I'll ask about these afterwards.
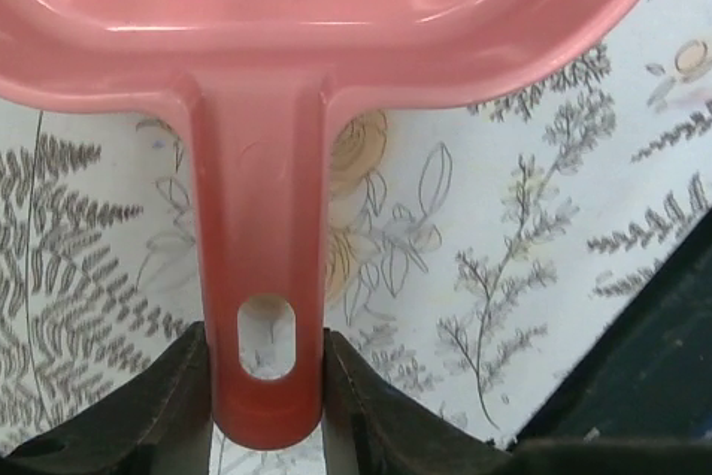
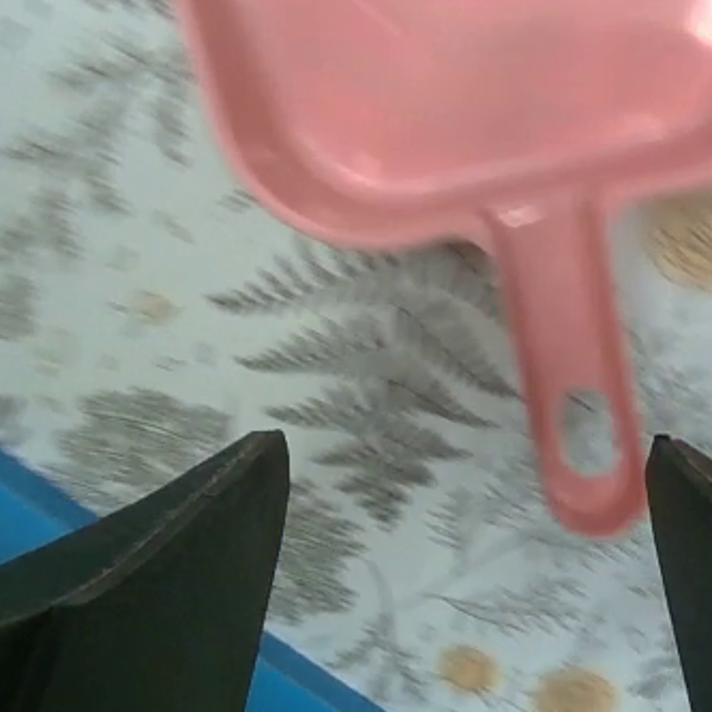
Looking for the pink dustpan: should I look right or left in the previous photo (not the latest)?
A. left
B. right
A

